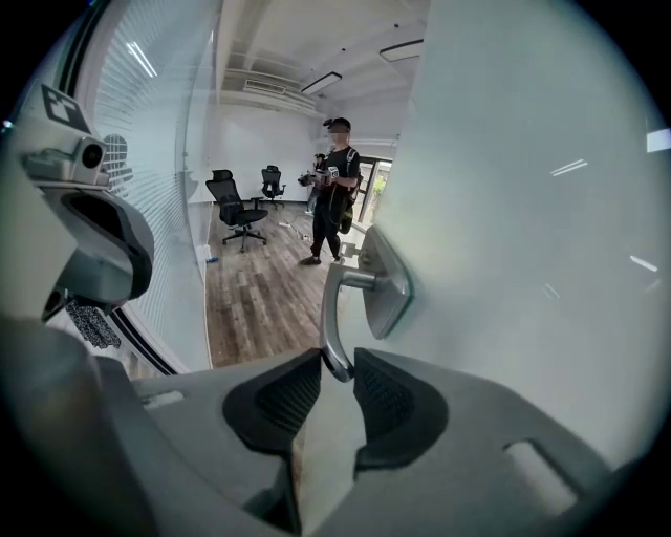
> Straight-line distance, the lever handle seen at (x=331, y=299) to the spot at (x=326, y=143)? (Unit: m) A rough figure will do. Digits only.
4.8
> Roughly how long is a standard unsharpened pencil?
About 19 centimetres
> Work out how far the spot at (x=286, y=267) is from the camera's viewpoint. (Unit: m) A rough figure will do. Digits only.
1.8
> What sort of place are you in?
It looks like an office with a wood-look floor and white walls.
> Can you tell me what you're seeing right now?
I see my gripper in front of a metal door handle, with a person in dark clothes standing in a room beyond that has black office chairs.
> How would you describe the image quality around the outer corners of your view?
The corners are dark and the view is bent by a fisheye lens.
